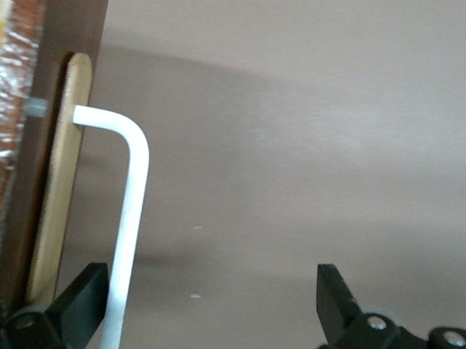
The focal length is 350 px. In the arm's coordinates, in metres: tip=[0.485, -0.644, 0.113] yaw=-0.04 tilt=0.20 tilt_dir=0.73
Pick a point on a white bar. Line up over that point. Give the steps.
White bar: at (87, 116)
Where the gripper would land: (201, 235)
Error right in the picture ≈ -0.050 m
Error up in the picture ≈ 0.074 m
Picture right, in the arm's axes = (cos(yaw), sin(yaw)) = (cos(-0.04), sin(-0.04)) = (0.999, -0.040)
Picture up, in the arm's axes = (-sin(yaw), cos(yaw)) = (0.040, 0.999)
Move = error right × picture right + error up × picture up = -0.050 × (0.999, -0.040) + 0.074 × (0.040, 0.999) = (-0.047, 0.076) m
Goal = tip + move = (0.485, -0.644) + (-0.047, 0.076) = (0.438, -0.568) m
Distance to move = √((-0.047)² + 0.076²) = 0.089 m
Lined up before moving (within 0.02 m)? 0.089 ≥ 0.02, so no
